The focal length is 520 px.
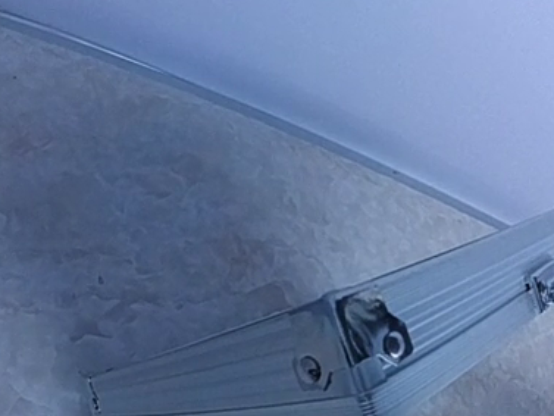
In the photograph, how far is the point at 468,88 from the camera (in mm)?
520

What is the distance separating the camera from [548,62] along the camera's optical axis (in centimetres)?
48.3

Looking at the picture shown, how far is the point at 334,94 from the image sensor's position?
1.739 feet

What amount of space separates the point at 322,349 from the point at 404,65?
0.442 meters

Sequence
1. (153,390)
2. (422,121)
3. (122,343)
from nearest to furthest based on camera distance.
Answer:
(153,390), (122,343), (422,121)

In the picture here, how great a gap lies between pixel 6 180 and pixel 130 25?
202 millimetres

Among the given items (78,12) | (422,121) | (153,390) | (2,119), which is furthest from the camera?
(422,121)

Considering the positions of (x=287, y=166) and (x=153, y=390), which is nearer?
(x=153, y=390)

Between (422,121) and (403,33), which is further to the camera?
(422,121)

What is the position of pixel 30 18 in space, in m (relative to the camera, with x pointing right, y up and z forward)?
(-0.237, 0.187, 0.442)

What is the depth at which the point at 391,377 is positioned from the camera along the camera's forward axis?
106 millimetres

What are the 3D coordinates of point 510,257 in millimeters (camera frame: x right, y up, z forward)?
(76, -15, 157)

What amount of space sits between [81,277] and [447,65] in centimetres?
39.4

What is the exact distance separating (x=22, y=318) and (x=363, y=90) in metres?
0.388

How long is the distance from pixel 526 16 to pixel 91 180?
420 mm

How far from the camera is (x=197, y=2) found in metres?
0.439

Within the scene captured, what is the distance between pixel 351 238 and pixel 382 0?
8.83 inches

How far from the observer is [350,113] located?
1.805ft

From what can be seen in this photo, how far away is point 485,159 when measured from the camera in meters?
0.607

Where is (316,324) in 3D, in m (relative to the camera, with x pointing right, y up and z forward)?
(0.009, -0.025, 0.109)

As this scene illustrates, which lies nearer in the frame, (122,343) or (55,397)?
(55,397)

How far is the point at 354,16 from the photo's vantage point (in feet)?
1.487

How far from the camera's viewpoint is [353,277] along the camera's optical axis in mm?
464
